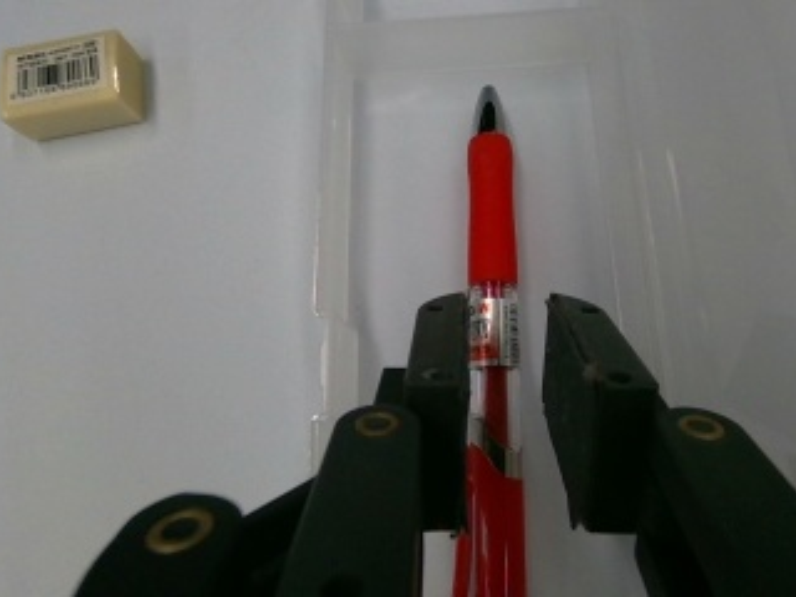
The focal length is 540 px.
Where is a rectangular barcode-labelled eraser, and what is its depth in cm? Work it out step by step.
Location: (70, 80)
Edge pixels: (62, 41), (78, 132)
Span in pixels = √((78 − 62)² + (132 − 41)²) = 92 px
True span ≈ 2.4 cm
Distance from the camera = focal length × true span ÷ span in pixels = 540 × 2.4 ÷ 92 = 14.1 cm
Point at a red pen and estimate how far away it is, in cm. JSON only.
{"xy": [491, 543], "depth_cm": 9.1}
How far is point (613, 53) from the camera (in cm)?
15.1
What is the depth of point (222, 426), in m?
0.131
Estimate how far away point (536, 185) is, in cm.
14.2
